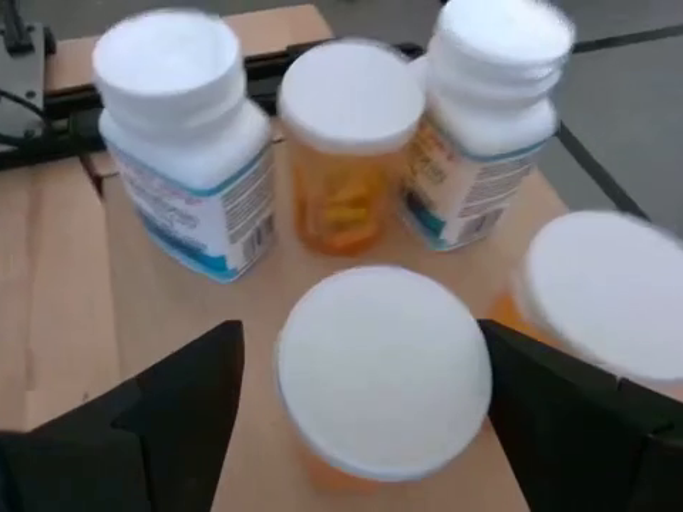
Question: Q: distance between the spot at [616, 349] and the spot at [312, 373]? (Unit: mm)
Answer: Just about 63 mm.

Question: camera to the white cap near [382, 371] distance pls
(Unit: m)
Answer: The depth is 0.089 m.

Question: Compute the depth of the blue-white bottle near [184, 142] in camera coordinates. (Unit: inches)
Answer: Its depth is about 4.9 in.

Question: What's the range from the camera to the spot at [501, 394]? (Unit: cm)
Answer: It's 9.4 cm away.

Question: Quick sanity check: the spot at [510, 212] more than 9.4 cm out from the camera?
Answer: yes

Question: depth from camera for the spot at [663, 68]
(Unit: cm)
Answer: 202.7 cm, roughly.

